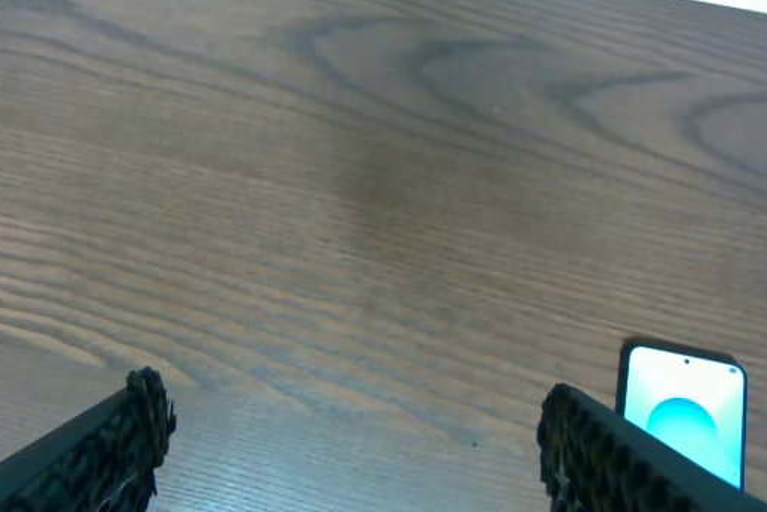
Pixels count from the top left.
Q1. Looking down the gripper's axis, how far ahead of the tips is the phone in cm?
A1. 16.0 cm

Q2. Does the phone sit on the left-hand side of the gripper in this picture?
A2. no

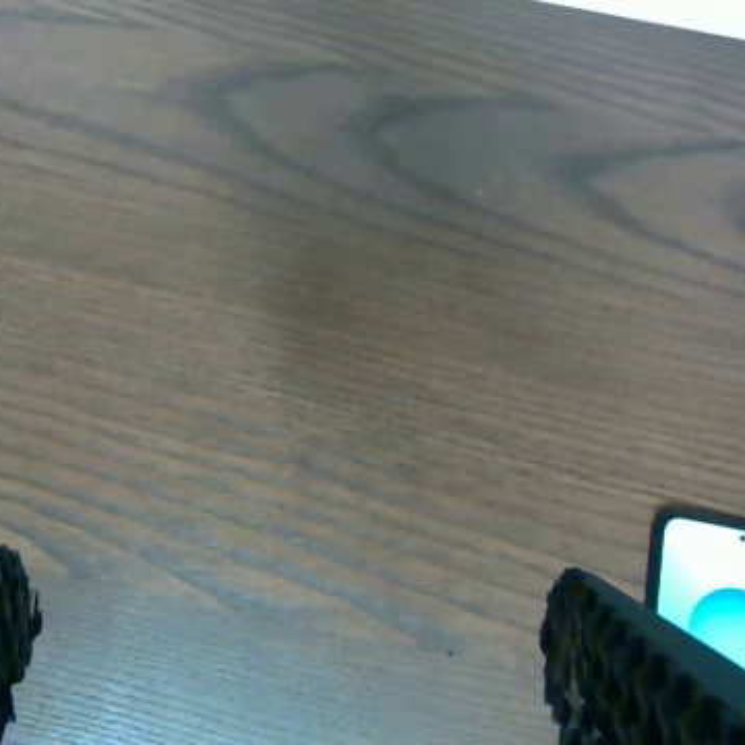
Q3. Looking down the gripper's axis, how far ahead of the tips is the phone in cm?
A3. 16.1 cm

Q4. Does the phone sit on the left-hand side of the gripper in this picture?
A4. no

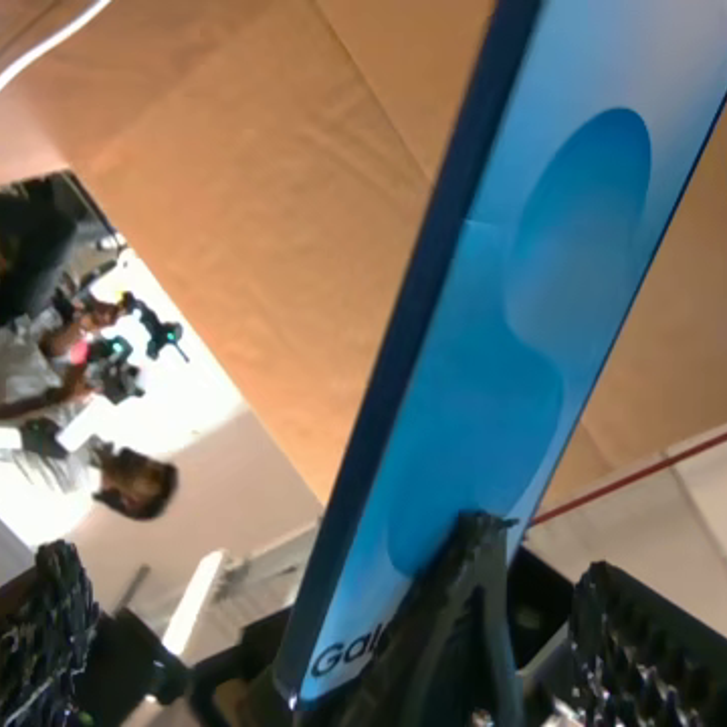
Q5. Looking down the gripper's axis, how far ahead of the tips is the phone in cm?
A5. 5.2 cm

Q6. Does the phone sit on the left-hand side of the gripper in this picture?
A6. no

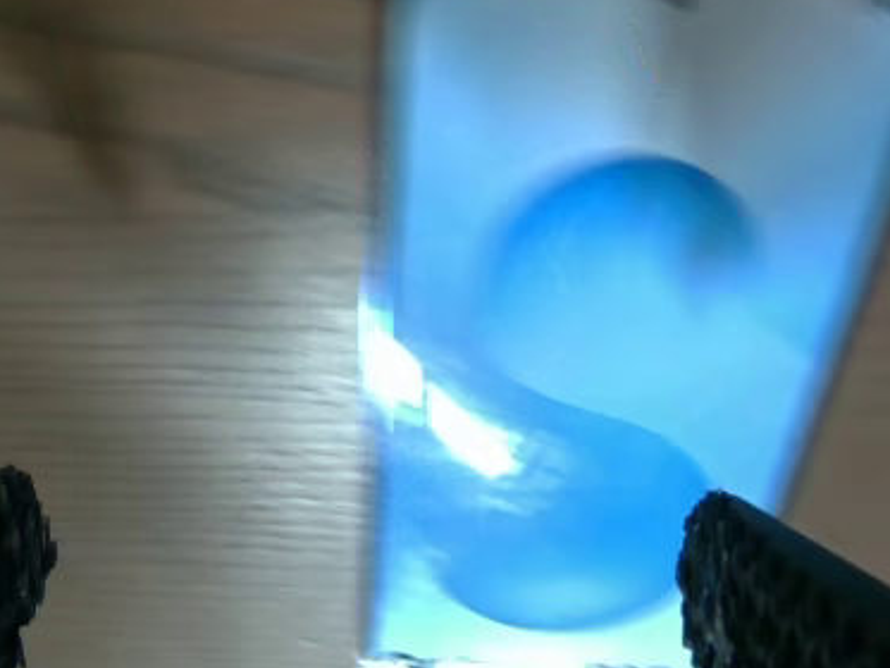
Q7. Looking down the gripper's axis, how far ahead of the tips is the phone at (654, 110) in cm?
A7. 3.4 cm

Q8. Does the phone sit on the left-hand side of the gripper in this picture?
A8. no

